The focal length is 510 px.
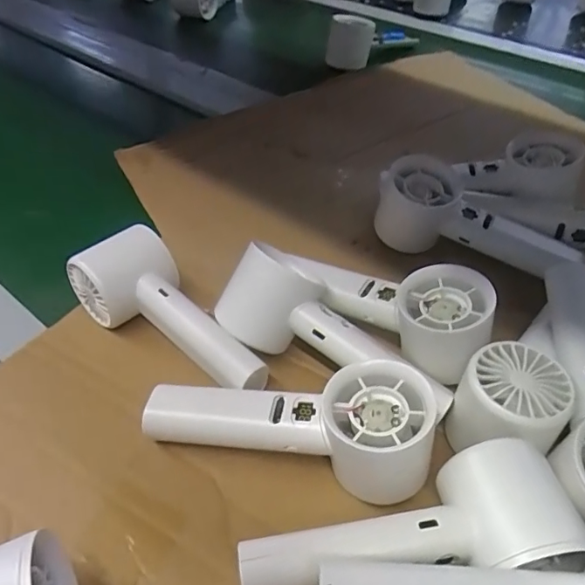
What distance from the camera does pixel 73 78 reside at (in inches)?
30.34

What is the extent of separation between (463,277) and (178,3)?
0.97m

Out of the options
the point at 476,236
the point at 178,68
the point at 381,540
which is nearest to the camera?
the point at 381,540

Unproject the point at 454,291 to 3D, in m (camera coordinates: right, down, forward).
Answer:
(0.103, -0.001, 0.322)

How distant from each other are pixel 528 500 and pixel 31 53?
928 mm

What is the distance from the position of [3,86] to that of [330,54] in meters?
0.56

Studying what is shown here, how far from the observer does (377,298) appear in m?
0.34

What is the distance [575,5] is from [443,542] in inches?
37.44

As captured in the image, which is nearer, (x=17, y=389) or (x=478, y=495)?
(x=478, y=495)

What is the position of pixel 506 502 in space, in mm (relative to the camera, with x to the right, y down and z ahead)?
(97, 95, 229)

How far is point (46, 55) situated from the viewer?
0.79 m

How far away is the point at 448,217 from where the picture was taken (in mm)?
375

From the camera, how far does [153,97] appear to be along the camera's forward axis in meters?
0.69

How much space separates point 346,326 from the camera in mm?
315

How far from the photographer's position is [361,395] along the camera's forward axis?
0.886 ft

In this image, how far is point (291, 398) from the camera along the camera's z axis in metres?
0.28

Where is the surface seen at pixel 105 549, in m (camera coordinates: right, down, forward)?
(-0.093, 0.128, 0.252)

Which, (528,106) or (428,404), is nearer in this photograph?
(428,404)

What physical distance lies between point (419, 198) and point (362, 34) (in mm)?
400

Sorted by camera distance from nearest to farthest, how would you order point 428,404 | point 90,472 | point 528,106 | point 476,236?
point 428,404 → point 90,472 → point 476,236 → point 528,106

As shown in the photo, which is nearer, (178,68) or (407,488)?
(407,488)

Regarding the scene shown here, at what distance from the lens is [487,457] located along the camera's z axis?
244 mm

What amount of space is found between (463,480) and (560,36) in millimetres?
922
